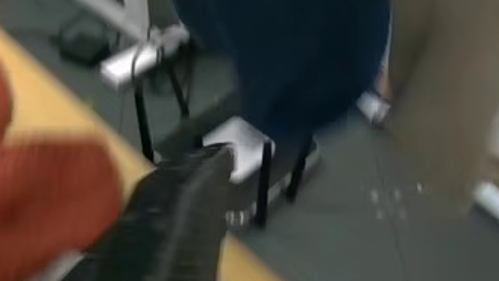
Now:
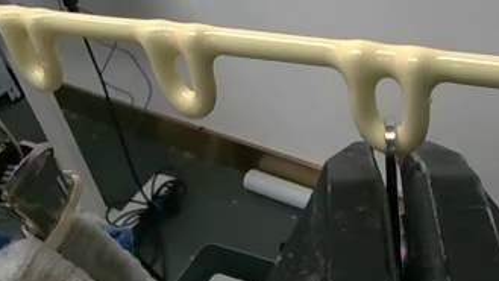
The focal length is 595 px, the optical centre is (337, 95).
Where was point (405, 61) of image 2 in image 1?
moved
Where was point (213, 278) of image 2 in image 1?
[231, 122]
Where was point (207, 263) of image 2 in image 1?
[229, 107]
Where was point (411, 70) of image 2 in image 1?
moved
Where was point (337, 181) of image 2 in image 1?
on the gripper
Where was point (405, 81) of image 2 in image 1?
moved
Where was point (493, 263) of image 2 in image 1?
on the gripper
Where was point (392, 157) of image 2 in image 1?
on the gripper
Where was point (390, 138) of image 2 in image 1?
moved
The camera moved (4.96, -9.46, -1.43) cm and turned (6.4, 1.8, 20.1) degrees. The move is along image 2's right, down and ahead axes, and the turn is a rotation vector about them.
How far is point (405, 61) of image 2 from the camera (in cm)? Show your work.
Match in image 1: it moved, so can't triangulate
Estimated depth ~ 9.1 cm
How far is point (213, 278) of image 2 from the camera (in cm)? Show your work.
Match in image 1: (231, 122)
Lens distortion: small
With the camera's turn undone = (231, 122) rotated by (-6.4, -1.8, -20.1) degrees = (238, 227)
Parallax in y = 227 - 278 = -51 px
Pixels from centre = 227 - 95 = 132 px
Depth = (focal length * move down - pixels from centre * move ahead) / parallax = (595 * (-9.46) - 132 * (-1.43)) / (-51) = (-5628.7 - (-188.76)) / (-51) = -5439.94 / (-51) = 106.7 cm
